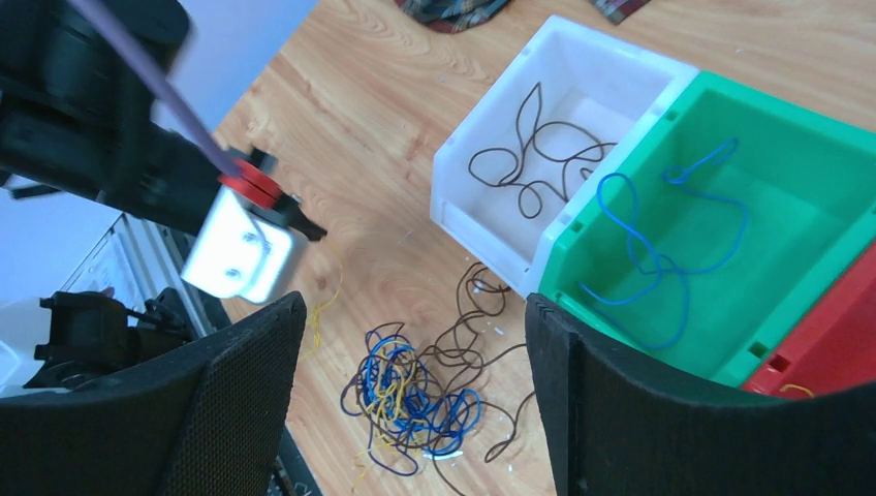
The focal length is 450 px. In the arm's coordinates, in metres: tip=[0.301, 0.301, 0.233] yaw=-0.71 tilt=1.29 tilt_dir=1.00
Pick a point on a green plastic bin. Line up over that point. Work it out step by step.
Green plastic bin: pixel (798, 173)
Going straight down, the gripper lands at: (551, 374)
Offset right in the image ≈ 0.171 m
Offset up in the image ≈ 0.108 m
Image right, in the arm's axes = (cos(yaw), sin(yaw)) = (cos(-0.71), sin(-0.71)) = (0.758, -0.652)
Image up, in the arm's axes = (-sin(yaw), cos(yaw)) = (0.652, 0.758)
Move = offset right × image right + offset up × image up = 0.171 × (0.758, -0.652) + 0.108 × (0.652, 0.758) = (0.200, -0.030) m
Target = tip + move = (0.301, 0.301) + (0.200, -0.030) = (0.501, 0.271) m
Length of the move = √(0.200² + (-0.030)²) = 0.202 m
Lined up to begin with (within 0.02 m)? 0.202 ≥ 0.02, so no
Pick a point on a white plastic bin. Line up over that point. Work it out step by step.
White plastic bin: pixel (613, 85)
Going straight down, the gripper lands at: (551, 374)
Offset right in the image ≈ 0.077 m
Offset up in the image ≈ 0.205 m
Image right, in the arm's axes = (cos(yaw), sin(yaw)) = (cos(-0.71), sin(-0.71)) = (0.758, -0.652)
Image up, in the arm's axes = (-sin(yaw), cos(yaw)) = (0.652, 0.758)
Move = offset right × image right + offset up × image up = 0.077 × (0.758, -0.652) + 0.205 × (0.652, 0.758) = (0.192, 0.105) m
Target = tip + move = (0.301, 0.301) + (0.192, 0.105) = (0.493, 0.406) m
Length of the move = √(0.192² + 0.105²) = 0.219 m
Lined up to begin with (within 0.02 m)? 0.219 ≥ 0.02, so no
